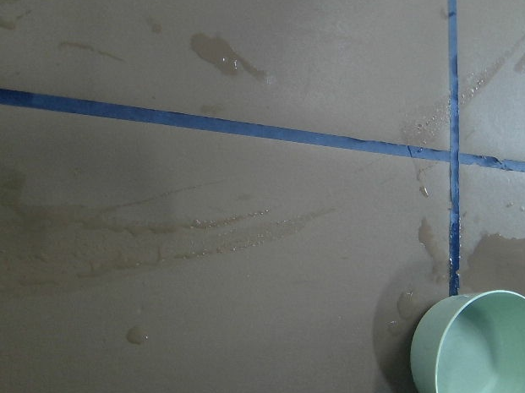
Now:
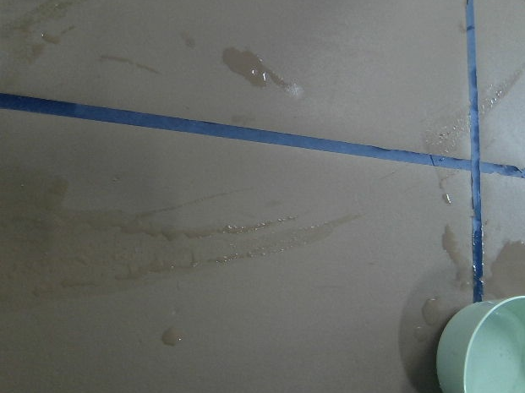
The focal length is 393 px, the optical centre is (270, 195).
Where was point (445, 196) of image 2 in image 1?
[423, 188]
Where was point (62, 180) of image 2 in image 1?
[20, 174]
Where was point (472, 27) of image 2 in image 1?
[454, 13]
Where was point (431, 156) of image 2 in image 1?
[409, 147]
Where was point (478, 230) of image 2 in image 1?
[456, 222]
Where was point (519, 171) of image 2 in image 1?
[499, 162]
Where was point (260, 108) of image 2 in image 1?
[231, 98]
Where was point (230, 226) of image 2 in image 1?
[198, 221]
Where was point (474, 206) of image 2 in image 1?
[452, 198]
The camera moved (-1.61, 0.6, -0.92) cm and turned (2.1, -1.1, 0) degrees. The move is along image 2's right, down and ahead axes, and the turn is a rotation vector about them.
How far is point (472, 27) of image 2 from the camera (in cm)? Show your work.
In image 1: (454, 13)
Lens distortion: small
Without the rotation = (454, 13) rotated by (-2.1, 1.1, 0) degrees = (460, 29)
Parallax in x = 460 - 472 = -12 px
Pixels from centre = 460 - 270 = 190 px
Depth = (focal length × move right - pixels from centre × move ahead) / parallax = (393 × (-1.61) - 190 × (-0.92)) / (-12) = (-632.73 - (-174.8)) / (-12) = -457.93 / (-12) = 38.2 cm
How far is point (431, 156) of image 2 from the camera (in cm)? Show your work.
In image 1: (409, 147)
Lens distortion: small
Without the rotation = (409, 147) rotated by (-2.1, 1.1, 0) degrees = (417, 161)
Parallax in x = 417 - 431 = -14 px
Pixels from centre = 417 - 270 = 147 px
Depth = (focal length × move right - pixels from centre × move ahead) / parallax = (393 × (-1.61) - 147 × (-0.92)) / (-14) = (-632.73 - (-135.24)) / (-14) = -497.49 / (-14) = 35.5 cm
